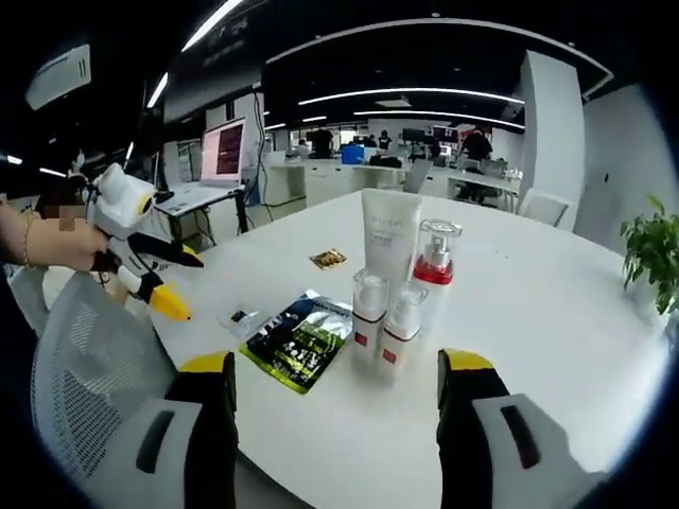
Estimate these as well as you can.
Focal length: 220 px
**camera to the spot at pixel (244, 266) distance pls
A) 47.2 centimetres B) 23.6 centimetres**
A) 47.2 centimetres

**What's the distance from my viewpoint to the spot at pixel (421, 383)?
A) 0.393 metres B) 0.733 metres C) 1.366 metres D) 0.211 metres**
D) 0.211 metres

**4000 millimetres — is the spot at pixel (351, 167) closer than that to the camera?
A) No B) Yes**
B) Yes

